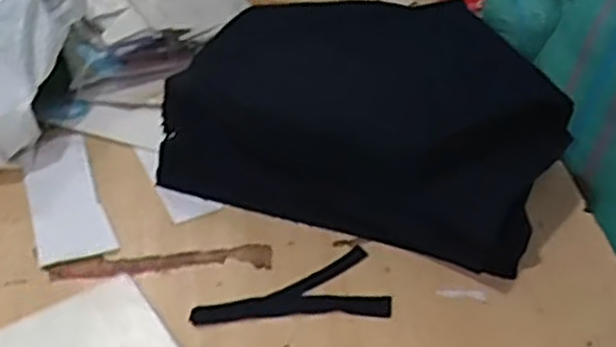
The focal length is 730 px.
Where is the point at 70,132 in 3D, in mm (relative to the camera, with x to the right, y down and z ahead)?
(-287, -51, 920)

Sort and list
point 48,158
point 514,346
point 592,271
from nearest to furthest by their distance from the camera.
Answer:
point 514,346, point 592,271, point 48,158

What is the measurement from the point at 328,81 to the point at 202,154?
0.163 metres

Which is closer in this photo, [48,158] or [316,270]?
[316,270]

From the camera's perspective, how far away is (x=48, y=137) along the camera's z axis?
2.983 feet

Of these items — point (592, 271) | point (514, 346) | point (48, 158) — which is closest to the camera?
point (514, 346)

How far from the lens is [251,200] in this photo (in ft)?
2.719

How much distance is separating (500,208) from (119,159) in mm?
445

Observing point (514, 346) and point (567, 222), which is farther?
point (567, 222)

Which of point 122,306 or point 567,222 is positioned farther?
point 567,222

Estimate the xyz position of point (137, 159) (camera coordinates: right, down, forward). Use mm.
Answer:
(-200, -17, 887)

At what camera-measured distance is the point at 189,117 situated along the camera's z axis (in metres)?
0.827

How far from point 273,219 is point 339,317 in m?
0.146

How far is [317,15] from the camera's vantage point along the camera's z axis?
2.933 feet

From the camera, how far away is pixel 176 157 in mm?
843

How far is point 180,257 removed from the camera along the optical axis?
2.583 feet

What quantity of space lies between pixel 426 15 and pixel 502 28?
0.428 meters

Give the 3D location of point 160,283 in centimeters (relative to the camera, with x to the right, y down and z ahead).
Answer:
(-14.5, 10.8, 75.2)

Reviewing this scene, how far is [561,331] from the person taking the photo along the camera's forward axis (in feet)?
2.361

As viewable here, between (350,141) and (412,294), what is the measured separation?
17.0 cm

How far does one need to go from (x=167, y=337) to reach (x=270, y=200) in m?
0.191

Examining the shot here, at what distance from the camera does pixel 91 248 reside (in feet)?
2.593

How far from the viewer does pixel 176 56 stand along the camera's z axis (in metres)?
0.982
